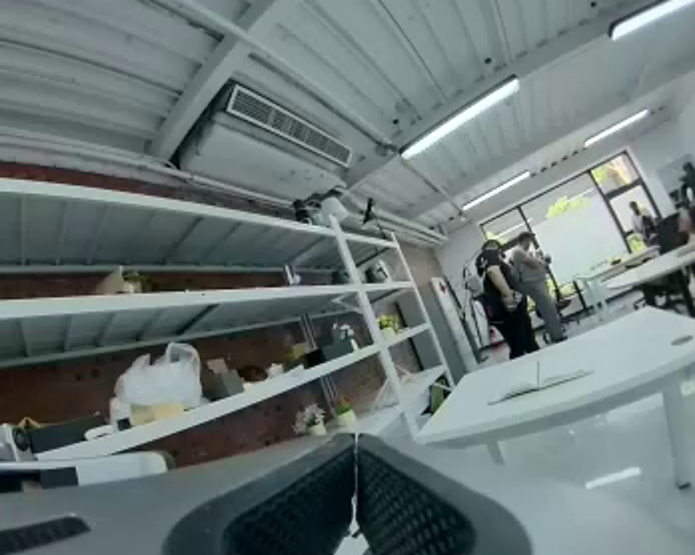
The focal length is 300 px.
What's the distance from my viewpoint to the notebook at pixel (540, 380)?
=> 73.1 centimetres
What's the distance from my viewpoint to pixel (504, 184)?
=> 443.9 centimetres
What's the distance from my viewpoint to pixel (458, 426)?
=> 70.4 centimetres
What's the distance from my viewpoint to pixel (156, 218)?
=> 121.1 centimetres
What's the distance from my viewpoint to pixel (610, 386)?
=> 49.6 centimetres
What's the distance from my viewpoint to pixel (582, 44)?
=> 186.4 centimetres
